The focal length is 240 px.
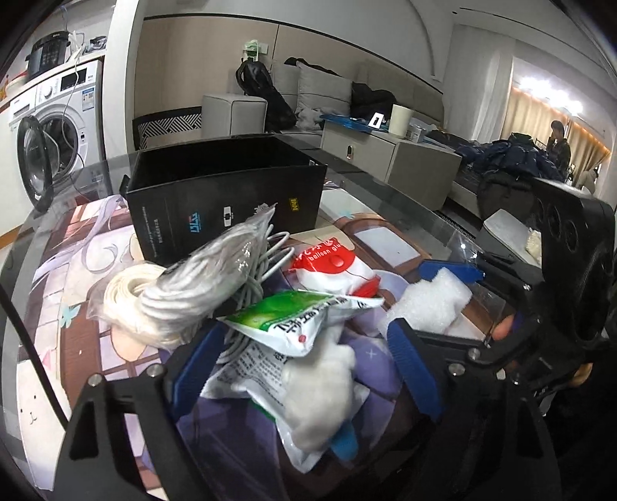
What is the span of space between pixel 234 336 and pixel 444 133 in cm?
261.6

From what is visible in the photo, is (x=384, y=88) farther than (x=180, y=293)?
Yes

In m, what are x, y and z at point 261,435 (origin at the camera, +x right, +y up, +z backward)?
(-0.024, -0.098, -0.100)

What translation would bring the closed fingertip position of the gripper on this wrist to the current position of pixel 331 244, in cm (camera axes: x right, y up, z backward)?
(2.1, 4.4, -6.8)

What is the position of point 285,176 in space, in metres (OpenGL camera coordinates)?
(-0.019, 0.071, -0.203)

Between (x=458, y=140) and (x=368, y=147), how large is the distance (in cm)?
161.2

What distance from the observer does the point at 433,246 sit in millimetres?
282

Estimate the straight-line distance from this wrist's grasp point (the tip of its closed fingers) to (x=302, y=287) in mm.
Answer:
59

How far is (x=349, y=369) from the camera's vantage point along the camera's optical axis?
91mm

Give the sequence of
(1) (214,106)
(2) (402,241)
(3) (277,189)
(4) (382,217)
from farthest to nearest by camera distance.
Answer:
1. (1) (214,106)
2. (4) (382,217)
3. (2) (402,241)
4. (3) (277,189)

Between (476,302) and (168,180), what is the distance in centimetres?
38.5

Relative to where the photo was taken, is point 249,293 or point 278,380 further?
point 249,293

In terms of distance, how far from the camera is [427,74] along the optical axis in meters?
2.180

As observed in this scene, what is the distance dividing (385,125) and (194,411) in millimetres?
1109

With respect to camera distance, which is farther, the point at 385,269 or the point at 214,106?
the point at 214,106

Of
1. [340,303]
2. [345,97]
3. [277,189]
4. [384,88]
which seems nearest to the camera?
[340,303]

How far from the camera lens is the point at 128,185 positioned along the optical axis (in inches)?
5.41

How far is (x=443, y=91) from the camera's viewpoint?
2.485 meters

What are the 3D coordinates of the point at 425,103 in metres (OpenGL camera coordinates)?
(1.582, 2.019, -2.366)

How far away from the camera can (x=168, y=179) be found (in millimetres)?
243

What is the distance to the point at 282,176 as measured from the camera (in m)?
0.201

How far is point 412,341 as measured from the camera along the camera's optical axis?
0.282 ft

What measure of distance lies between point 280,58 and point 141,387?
2080 millimetres

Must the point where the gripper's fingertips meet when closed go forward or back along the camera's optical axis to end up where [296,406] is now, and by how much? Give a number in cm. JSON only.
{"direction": "back", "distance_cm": 5.1}

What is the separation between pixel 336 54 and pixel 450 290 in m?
2.312

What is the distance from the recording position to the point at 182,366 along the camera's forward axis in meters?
0.069

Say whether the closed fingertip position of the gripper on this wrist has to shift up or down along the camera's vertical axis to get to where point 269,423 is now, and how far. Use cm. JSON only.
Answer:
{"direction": "down", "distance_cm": 5.8}
